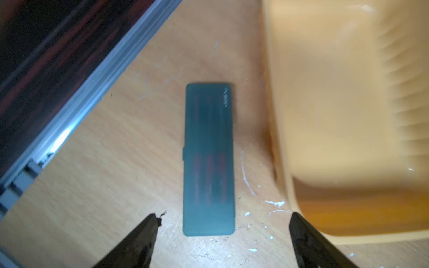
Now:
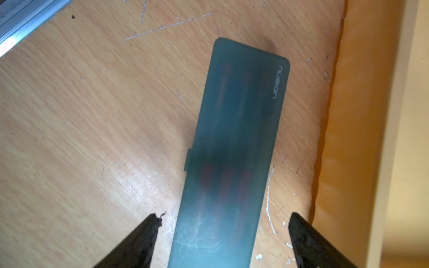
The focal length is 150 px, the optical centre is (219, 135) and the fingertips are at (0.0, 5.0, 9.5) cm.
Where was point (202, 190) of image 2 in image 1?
[195, 171]
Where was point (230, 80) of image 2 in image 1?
[199, 103]
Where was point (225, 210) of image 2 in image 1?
[210, 178]
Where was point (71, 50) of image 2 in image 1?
[112, 112]
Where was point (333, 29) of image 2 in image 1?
[259, 57]
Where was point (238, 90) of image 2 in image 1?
[204, 107]
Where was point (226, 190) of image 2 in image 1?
[210, 167]
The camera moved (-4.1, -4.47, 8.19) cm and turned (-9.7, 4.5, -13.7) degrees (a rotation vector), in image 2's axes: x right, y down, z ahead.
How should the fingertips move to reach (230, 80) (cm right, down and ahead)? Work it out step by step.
Match in image 1: (199, 103)
Lens distortion: small
Without the rotation = (199, 103) rotated by (9.7, -4.5, 13.7) degrees = (197, 69)
Shift in x = 197 - 230 = -33 px
Pixels from centre = 197 - 219 = -22 px
Depth = (focal length * move right - pixels from centre * move ahead) / shift = (150 * (-4.1) - (-22) * 8.19) / (-33) = (-615 - (-180.18)) / (-33) = -434.82 / (-33) = 13.2 cm
Right of the camera ≈ 0.9 cm
Down from the camera ≈ -4.5 cm
From the fingertips = (right, down, depth) - fingertips = (0.9, -4.5, 13.2) - (0.0, 5.0, 9.5) = (0.9, -9.5, 3.7) cm
Between the fingers? no
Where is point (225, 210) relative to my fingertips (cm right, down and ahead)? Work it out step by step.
Match in image 1: (210, 178)
Lens distortion: small
Without the rotation = (210, 178) rotated by (9.7, -4.5, 13.7) degrees = (192, 147)
Shift in y = 147 - 210 = -63 px
Pixels from centre = 147 - 135 = 12 px
Depth = (focal length * move down - pixels from centre * move ahead) / shift = (150 * (-4.47) - 12 * 8.19) / (-63) = (-670.5 - 98.28) / (-63) = -768.78 / (-63) = 12.2 cm
Right of the camera ≈ 0.5 cm
Down from the camera ≈ 5.7 cm
From the fingertips = (right, down, depth) - fingertips = (0.5, 5.7, 12.2) - (0.0, 5.0, 9.5) = (0.5, 0.7, 2.7) cm
Between the fingers? no
